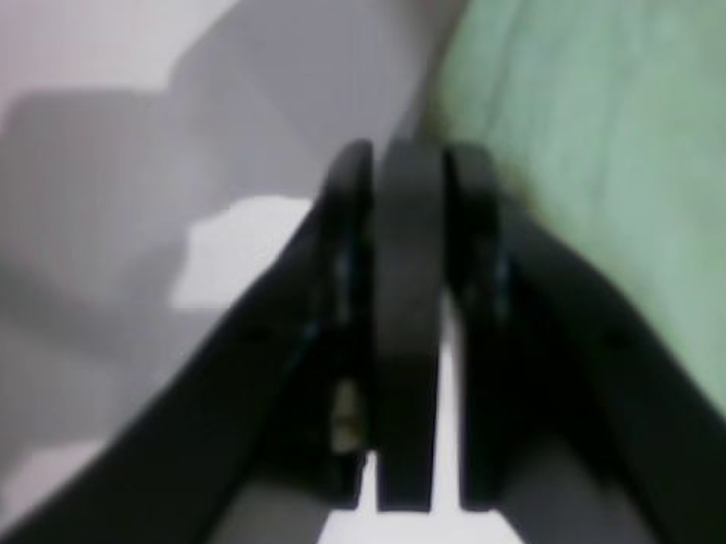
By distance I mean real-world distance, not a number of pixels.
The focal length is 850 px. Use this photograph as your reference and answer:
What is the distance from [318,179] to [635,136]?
7.5cm

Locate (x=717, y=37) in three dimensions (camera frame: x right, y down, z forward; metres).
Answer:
(0.084, -0.055, 0.192)

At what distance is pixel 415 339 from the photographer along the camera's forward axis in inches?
3.52

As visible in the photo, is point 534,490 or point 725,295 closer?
point 534,490

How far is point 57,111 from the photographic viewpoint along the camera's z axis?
0.181 metres

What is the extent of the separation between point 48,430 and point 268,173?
0.245 ft

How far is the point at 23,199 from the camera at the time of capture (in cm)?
18.3

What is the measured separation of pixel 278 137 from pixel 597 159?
0.073 meters

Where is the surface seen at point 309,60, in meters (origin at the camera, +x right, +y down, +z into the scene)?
(-0.011, -0.047, 0.188)

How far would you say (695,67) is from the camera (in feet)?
0.633

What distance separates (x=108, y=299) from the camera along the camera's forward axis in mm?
190

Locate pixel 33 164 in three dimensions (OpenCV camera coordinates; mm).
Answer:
(-68, -22, 182)

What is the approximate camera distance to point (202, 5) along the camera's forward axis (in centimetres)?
18.2

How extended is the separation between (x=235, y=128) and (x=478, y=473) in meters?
0.114

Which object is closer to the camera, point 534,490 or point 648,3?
point 534,490

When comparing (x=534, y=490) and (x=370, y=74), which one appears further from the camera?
(x=370, y=74)

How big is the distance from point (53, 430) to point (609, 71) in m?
0.148

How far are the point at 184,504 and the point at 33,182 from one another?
13.6 cm

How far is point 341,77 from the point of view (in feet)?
0.624

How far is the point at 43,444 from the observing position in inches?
7.59

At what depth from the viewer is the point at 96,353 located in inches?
7.54
